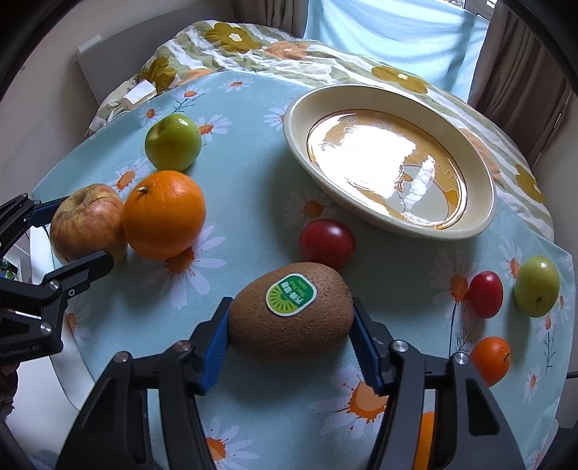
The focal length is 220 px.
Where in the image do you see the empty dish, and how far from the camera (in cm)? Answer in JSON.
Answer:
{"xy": [388, 160], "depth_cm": 17.5}

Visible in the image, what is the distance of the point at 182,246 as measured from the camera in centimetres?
12.6

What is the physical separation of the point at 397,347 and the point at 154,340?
14.1 centimetres

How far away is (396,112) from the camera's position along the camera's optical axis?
203 millimetres

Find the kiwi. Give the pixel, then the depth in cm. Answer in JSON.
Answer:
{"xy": [291, 311], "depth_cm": 9.1}

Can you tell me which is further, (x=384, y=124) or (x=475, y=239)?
(x=384, y=124)

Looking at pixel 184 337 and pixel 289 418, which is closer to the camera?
pixel 289 418

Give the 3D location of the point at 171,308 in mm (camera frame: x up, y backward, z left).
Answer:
(-41, -127, 78)

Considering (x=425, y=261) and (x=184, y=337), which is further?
(x=425, y=261)

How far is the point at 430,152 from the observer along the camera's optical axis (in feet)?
0.603

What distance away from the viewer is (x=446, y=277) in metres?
0.134

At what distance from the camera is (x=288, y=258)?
14.3cm

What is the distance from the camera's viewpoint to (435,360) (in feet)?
0.224

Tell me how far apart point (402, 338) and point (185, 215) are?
0.152 metres

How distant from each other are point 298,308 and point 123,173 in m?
0.241

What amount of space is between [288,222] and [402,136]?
0.163m

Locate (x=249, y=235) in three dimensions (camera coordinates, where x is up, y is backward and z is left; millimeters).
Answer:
(8, -150, 27)

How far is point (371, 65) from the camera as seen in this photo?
2.298 feet

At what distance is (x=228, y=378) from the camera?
0.359ft
